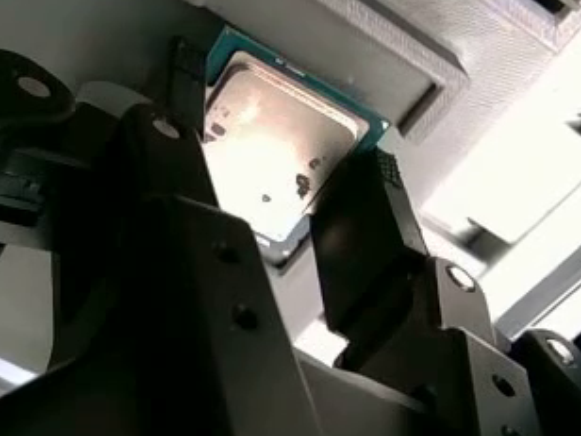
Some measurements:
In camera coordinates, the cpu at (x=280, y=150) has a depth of 15 cm.
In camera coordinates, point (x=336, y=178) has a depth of 15 cm.
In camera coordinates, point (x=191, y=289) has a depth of 8 cm.
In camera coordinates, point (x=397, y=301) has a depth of 13 cm.
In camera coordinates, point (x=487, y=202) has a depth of 19 cm.
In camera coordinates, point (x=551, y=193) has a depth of 19 cm.
